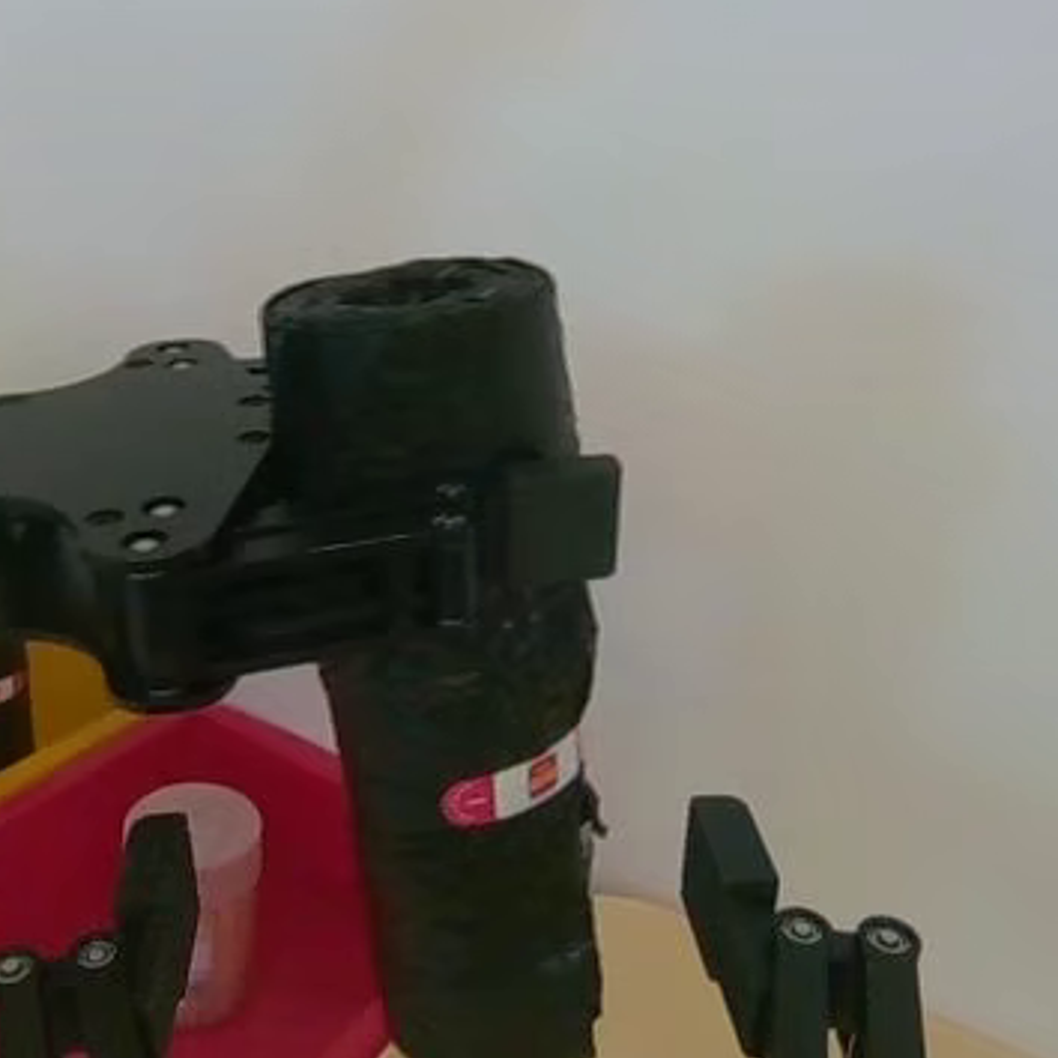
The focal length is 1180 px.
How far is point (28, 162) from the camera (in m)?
0.486
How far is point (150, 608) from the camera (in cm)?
15.4
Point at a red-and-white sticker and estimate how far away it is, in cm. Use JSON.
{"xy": [524, 787], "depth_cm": 19.6}
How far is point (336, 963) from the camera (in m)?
0.475
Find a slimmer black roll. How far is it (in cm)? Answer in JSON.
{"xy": [419, 372], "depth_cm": 16.1}
